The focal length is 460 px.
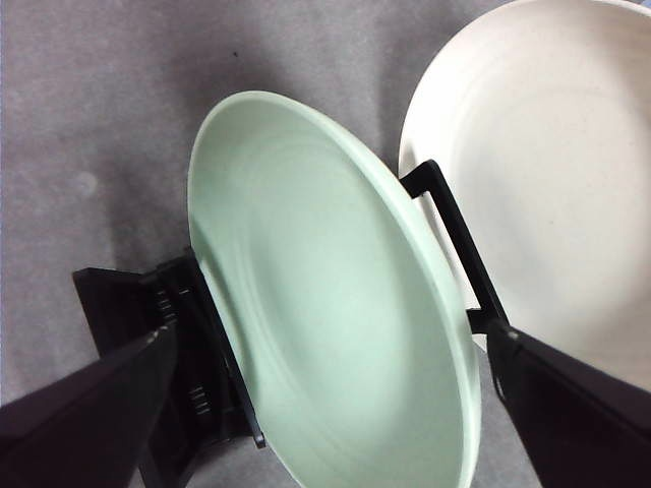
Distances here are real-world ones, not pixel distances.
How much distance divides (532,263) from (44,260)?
0.994ft

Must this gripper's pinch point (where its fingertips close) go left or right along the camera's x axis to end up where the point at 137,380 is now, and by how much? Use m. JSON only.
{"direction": "left", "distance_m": 0.047}

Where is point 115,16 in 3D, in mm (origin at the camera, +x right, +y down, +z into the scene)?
(-153, -160, 326)

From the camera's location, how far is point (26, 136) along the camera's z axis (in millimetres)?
304

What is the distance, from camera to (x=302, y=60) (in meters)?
0.343

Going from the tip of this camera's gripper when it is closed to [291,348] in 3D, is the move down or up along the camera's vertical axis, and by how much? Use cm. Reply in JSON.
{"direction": "down", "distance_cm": 2.8}

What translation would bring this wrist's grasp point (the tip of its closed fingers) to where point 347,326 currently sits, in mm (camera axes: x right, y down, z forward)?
(5, 9, 92)

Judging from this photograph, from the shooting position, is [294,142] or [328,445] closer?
[294,142]

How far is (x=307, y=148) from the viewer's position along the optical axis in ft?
0.613

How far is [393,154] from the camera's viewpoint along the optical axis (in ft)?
1.125

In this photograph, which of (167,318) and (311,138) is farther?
(167,318)

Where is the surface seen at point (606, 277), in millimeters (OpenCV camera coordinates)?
(142, 17, 241)

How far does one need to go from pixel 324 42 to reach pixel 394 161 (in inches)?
4.08

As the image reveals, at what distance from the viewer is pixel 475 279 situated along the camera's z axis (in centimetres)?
27.0

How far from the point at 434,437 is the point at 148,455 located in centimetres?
13.4

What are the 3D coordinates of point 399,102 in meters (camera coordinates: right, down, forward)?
(0.050, -0.108, 0.349)

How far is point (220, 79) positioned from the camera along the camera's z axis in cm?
33.1

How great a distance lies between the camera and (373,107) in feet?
1.134

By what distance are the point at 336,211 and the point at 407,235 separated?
6.5cm

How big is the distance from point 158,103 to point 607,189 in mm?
282

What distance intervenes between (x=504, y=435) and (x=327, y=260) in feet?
0.665

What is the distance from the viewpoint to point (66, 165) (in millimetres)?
305

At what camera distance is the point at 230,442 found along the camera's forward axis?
30.0cm

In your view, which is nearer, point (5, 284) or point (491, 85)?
point (491, 85)

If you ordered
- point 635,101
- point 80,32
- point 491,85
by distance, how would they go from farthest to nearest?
point 80,32
point 491,85
point 635,101

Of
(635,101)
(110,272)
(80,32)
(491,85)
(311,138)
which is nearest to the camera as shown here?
(311,138)

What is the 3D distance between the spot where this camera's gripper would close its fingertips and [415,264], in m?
0.051
